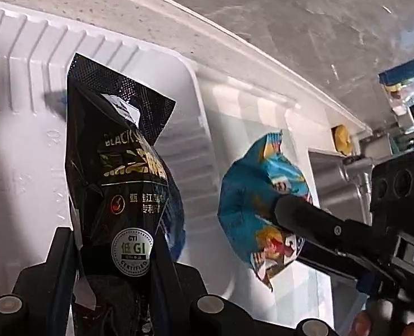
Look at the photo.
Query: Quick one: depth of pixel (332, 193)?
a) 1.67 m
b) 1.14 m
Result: b
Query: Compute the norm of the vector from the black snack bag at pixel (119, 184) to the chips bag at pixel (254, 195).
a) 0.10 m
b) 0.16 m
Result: a
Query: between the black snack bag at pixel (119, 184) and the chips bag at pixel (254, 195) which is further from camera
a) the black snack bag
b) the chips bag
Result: b
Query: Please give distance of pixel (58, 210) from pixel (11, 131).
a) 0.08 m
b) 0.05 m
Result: b
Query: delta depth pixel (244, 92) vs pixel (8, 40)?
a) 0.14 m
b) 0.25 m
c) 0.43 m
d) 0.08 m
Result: b
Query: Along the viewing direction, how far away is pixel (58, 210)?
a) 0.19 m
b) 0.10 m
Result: a
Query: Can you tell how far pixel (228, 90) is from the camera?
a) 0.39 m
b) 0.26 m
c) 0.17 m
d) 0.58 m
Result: a
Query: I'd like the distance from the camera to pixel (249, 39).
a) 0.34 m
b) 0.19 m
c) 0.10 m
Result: a
